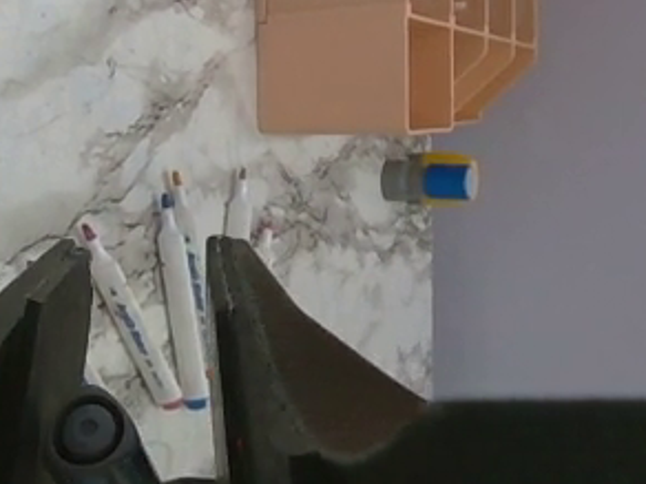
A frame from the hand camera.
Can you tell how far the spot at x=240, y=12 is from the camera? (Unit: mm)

472 millimetres

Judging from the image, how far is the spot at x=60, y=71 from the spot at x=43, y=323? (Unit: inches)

10.4 inches

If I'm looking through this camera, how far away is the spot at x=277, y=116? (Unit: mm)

494 millimetres

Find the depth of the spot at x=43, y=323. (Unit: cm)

10.1 centimetres

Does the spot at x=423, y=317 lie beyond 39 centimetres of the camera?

yes

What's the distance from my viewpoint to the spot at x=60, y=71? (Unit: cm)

34.1 centimetres

